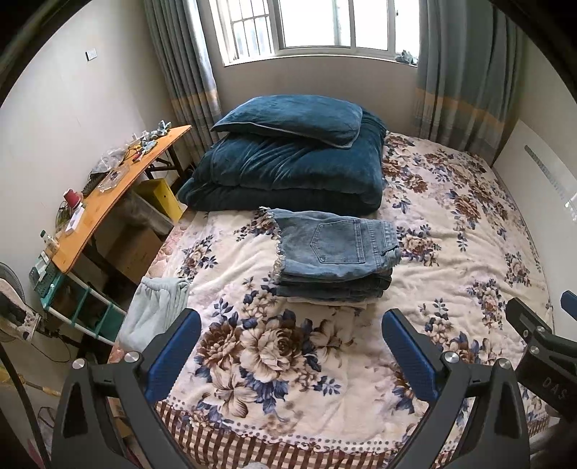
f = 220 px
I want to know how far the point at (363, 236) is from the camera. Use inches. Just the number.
20.0

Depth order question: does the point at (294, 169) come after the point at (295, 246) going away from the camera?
Yes

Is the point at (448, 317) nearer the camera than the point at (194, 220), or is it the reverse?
point at (448, 317)

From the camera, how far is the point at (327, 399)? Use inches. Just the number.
17.2

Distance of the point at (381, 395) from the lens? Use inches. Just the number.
16.6

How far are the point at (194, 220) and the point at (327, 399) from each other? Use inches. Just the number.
31.0

